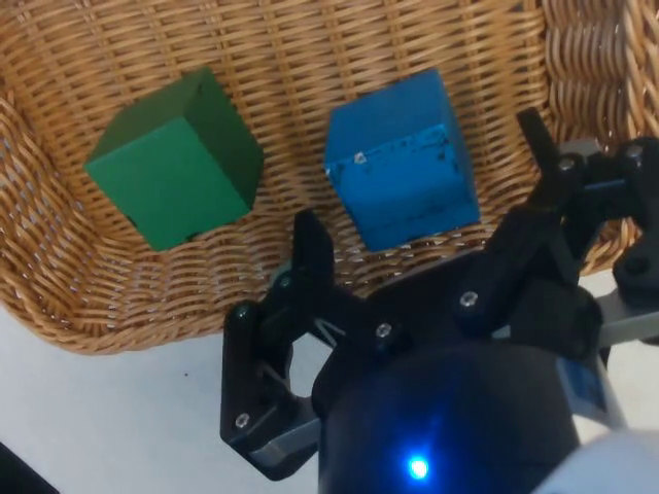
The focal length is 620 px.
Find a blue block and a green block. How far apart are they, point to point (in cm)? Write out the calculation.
Blue block: pixel (399, 170), depth ~ 24.5 cm
Green block: pixel (177, 160), depth ~ 25.1 cm
Offset across the image ~ 8.8 cm
Depth offset = 25.1 - 24.5 = 0.6 cm
Total distance = sqrt(offset across the image**2 + depth offset**2) = sqrt(8.8**2 + 0.6**2) = 8.8 cm
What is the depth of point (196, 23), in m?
0.269
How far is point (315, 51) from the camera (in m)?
0.274
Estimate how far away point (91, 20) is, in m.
0.270
